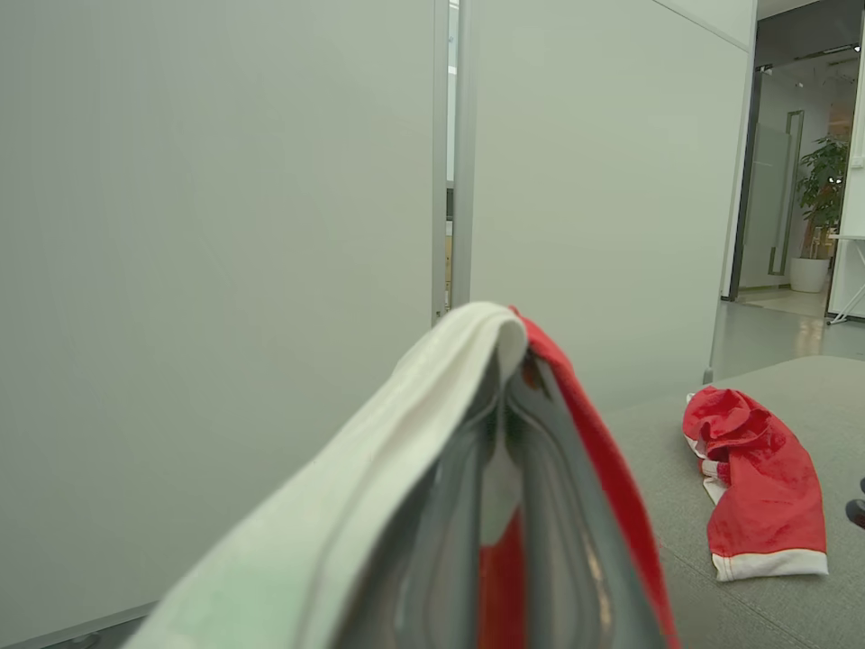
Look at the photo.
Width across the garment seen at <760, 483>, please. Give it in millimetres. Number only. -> 128
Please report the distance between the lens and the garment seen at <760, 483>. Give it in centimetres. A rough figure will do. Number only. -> 49
